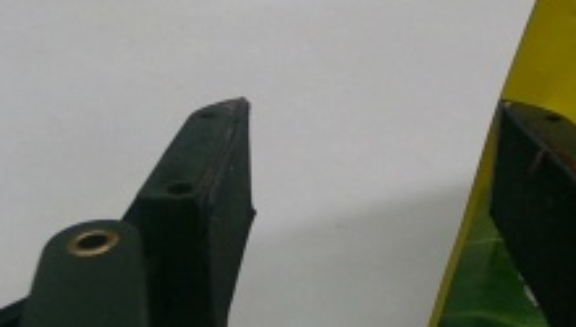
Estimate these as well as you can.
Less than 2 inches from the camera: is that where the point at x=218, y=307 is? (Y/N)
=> N
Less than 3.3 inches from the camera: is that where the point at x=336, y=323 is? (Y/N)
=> N
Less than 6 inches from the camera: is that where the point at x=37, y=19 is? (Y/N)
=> N
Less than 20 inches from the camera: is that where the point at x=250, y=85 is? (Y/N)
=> Y
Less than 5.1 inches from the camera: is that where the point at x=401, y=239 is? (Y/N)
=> N
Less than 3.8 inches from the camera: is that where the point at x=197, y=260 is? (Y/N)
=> Y
